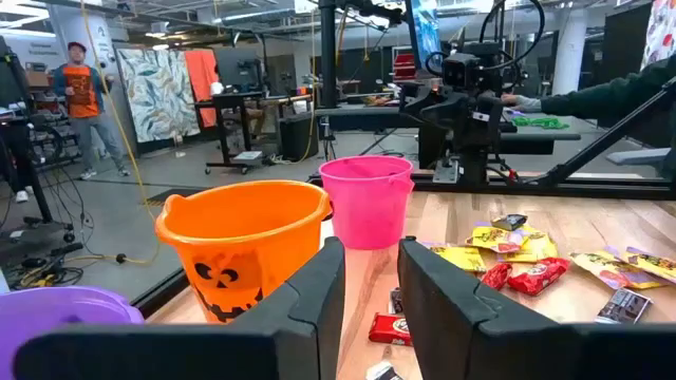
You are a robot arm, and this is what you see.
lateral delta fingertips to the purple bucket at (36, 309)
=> left by 19.9 cm
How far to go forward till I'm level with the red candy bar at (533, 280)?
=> 23.5 cm
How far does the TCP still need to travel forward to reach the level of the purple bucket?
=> 7.5 cm
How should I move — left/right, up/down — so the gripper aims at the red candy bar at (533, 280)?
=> right by 20.9 cm; down by 17.0 cm
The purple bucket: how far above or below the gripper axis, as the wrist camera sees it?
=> down by 8.4 cm
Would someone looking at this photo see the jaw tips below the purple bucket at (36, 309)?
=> no
